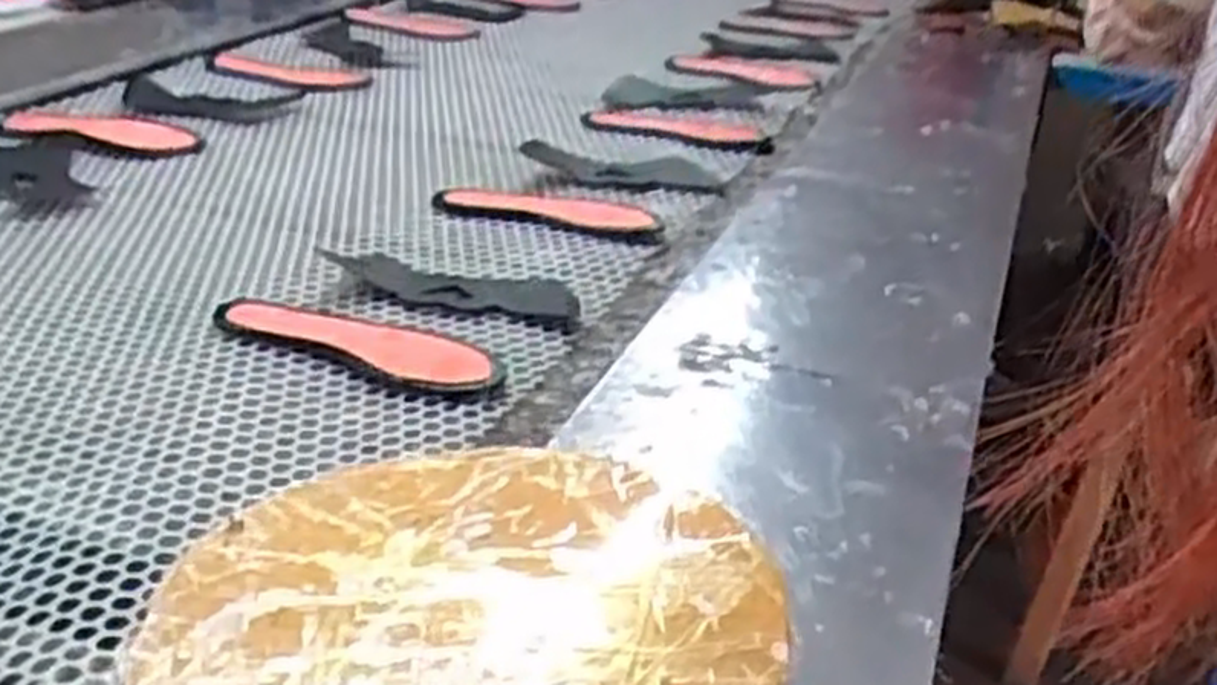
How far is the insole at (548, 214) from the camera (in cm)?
108.7
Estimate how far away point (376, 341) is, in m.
0.829
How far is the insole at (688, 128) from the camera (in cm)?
134.1
